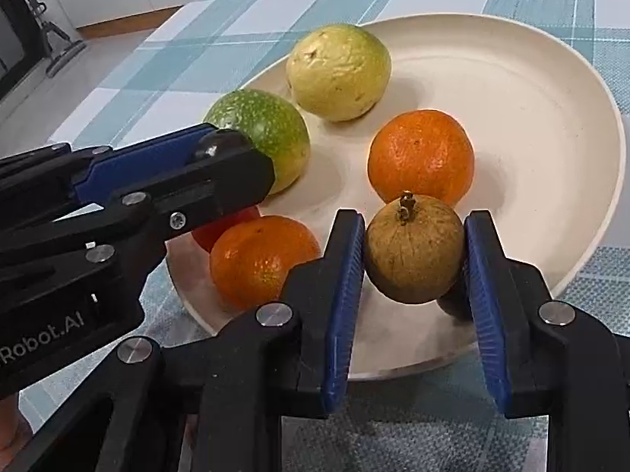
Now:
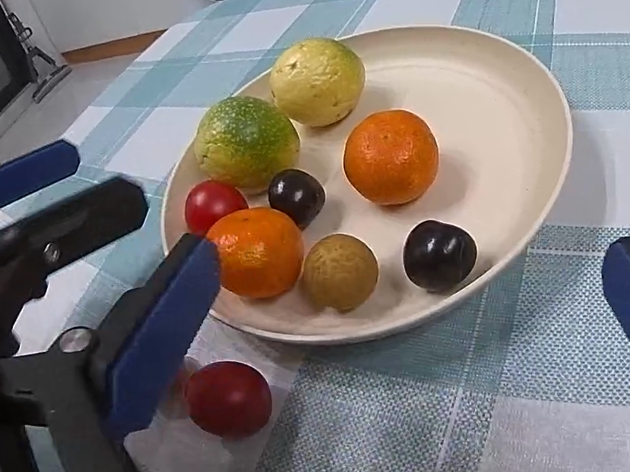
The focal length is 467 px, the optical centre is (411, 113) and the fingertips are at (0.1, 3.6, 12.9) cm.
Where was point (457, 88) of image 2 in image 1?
[493, 84]
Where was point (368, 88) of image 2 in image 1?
[394, 80]
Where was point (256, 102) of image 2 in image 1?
[270, 95]
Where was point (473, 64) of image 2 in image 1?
[510, 59]
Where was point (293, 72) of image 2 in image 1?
[313, 61]
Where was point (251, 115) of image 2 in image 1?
[265, 110]
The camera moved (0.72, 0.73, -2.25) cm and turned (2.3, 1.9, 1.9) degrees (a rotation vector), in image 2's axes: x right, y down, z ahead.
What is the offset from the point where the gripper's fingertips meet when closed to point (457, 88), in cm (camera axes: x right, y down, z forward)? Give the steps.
Match in image 1: (493, 84)
Lens distortion: small
Without the rotation = (493, 84) rotated by (-2.3, -1.9, -1.9) degrees = (476, 100)
Shift in x = 476 - 457 = 19 px
Pixels from centre = 476 - 411 = 65 px
Depth = (focal length * move right - pixels from centre * move ahead) / shift = (467 * 0.72 - 65 * (-2.25)) / 19 = (336.24 - (-146.25)) / 19 = 482.49 / 19 = 25.4 cm
Right of the camera = (x - centre x) * depth / focal length = (457 - 411) * 25.4 / 467 = 2.5 cm
Down from the camera = (y - centre y) * depth / focal length = (88 - 113) * 25.4 / 467 = -1.4 cm
From the fingertips = (right, down, depth) - fingertips = (2.5, -1.4, 25.4) - (0.1, 3.6, 12.9) = (2.4, -5.0, 12.5) cm
Between the fingers? no
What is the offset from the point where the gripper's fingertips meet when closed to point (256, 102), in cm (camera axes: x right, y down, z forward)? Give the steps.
Match in image 1: (270, 95)
Lens distortion: small
Without the rotation = (270, 95) rotated by (-2.3, -1.9, -1.9) degrees = (253, 119)
Shift in y = 119 - 102 = 17 px
Pixels from centre = 119 - 113 = 6 px
Depth = (focal length * move down - pixels from centre * move ahead) / shift = (467 * 0.73 - 6 * (-2.25)) / 17 = (340.91 - (-13.5)) / 17 = 354.41 / 17 = 20.8 cm
Right of the camera ≈ -7.2 cm
Down from the camera ≈ -0.5 cm
From the fingertips = (right, down, depth) - fingertips = (-7.2, -0.5, 20.8) - (0.1, 3.6, 12.9) = (-7.3, -4.1, 7.9) cm
Between the fingers? no
